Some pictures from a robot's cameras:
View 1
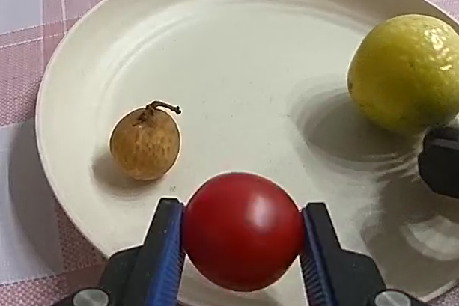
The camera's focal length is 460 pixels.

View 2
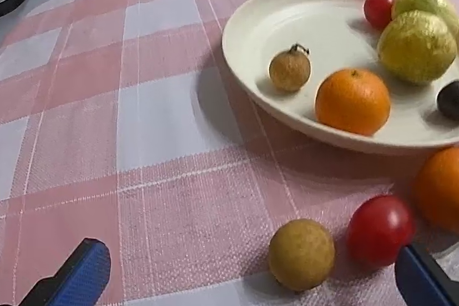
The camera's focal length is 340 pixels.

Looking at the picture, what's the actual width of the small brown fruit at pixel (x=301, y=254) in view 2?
Maybe 3.0cm.
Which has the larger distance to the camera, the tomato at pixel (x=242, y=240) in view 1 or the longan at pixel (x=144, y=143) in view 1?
I'd go with the longan.
